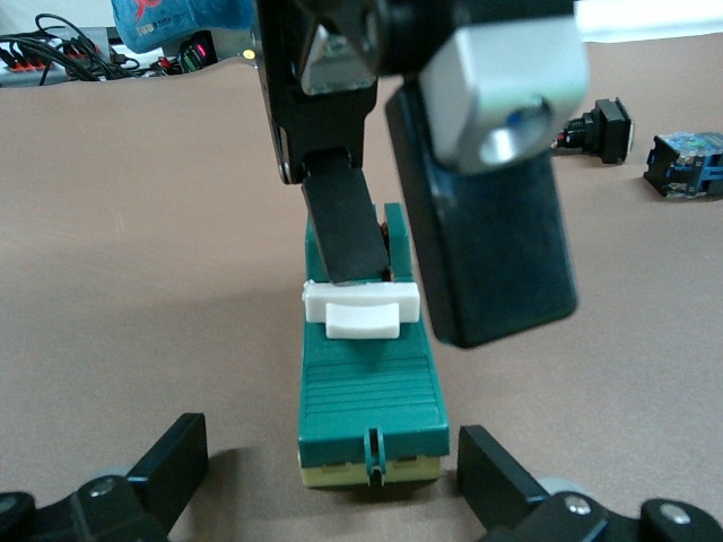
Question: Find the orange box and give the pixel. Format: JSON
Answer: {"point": null}

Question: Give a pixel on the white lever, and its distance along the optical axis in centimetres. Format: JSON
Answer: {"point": [362, 312], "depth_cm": 14.3}

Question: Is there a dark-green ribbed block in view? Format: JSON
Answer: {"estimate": true}

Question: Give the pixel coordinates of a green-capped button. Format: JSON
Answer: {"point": null}

